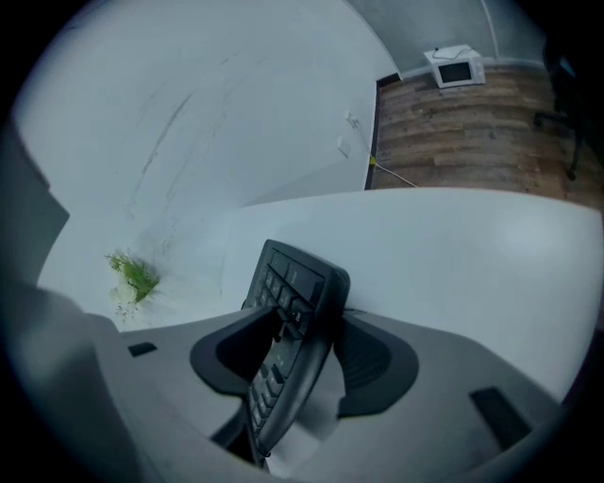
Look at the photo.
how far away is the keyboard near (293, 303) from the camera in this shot 10.3 cm
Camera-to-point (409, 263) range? 8.1 cm
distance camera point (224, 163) 39.6 cm
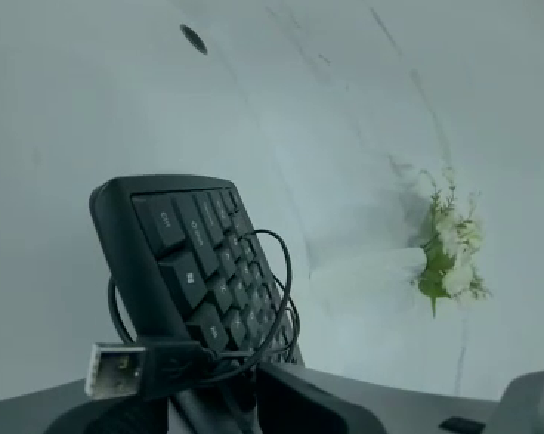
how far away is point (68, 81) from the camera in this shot 10.3 cm
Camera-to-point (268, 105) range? 45.7 cm
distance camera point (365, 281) 48.4 cm
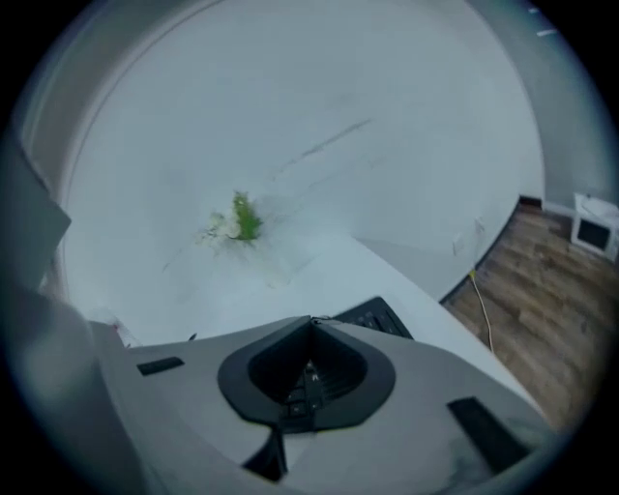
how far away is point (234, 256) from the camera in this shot 50.9 cm
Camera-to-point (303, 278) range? 46.7 cm
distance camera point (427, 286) 67.3 cm
